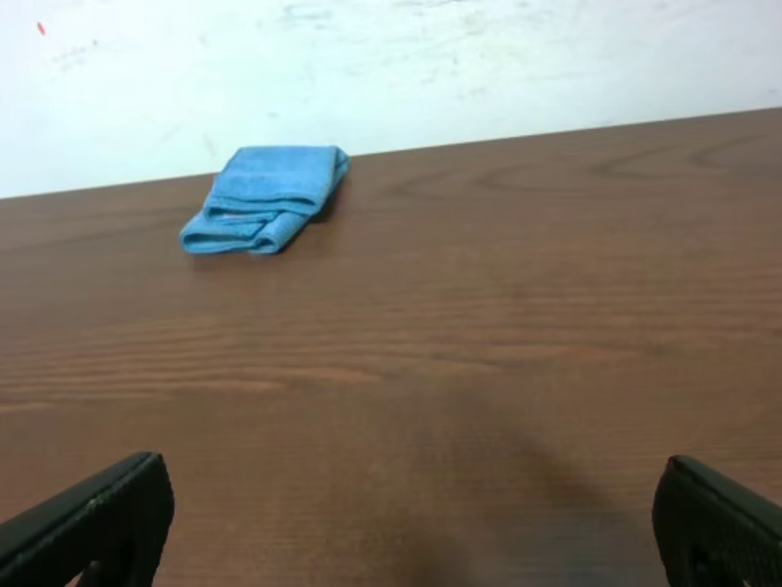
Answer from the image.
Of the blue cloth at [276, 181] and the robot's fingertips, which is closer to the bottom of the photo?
The robot's fingertips are nearer the bottom of the photo than the blue cloth at [276, 181].
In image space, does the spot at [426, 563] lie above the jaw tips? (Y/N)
N.
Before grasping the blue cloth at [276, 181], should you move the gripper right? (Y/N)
N.
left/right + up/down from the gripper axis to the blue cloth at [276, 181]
It's 123 mm left and 50 mm down.
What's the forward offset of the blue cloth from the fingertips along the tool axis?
413 mm from the fingertips.
